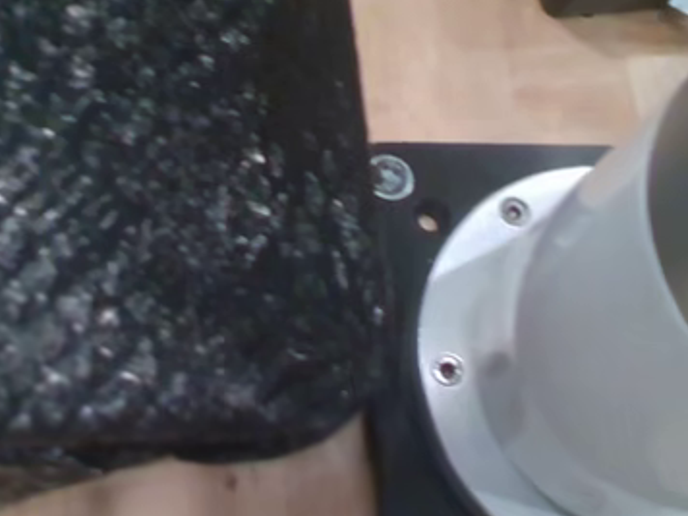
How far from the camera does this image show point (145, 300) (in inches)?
8.99

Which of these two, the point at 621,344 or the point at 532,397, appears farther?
the point at 532,397

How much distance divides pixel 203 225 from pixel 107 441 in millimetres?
47

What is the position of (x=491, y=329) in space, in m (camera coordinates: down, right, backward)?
(0.020, 0.041, -0.329)

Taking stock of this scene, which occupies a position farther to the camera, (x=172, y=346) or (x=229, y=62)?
(x=229, y=62)

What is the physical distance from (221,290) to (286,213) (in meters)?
0.023

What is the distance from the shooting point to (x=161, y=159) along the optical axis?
0.788 feet

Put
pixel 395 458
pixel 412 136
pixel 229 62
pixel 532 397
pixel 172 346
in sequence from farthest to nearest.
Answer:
pixel 412 136 > pixel 395 458 > pixel 532 397 > pixel 229 62 > pixel 172 346

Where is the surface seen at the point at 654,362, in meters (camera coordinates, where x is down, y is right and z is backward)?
(0.020, 0.060, -0.235)

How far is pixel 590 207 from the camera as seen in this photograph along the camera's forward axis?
277mm

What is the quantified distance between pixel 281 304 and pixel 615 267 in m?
0.071

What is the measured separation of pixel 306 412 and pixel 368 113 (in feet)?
0.514

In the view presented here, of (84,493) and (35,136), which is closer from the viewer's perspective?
(35,136)

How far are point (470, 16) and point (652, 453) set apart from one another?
18.5 cm

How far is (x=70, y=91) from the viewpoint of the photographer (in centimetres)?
24.1

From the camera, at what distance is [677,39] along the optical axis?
402 millimetres

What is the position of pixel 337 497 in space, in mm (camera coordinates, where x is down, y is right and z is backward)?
(65, -2, -322)

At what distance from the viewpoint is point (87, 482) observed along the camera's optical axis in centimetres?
30.7

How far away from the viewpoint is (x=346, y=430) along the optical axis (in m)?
0.329

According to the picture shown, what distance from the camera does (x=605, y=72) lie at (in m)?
0.392

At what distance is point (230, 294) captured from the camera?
0.234 metres

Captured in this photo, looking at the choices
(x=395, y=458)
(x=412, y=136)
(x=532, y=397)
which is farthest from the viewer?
(x=412, y=136)

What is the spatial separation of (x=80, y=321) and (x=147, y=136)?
0.043 meters
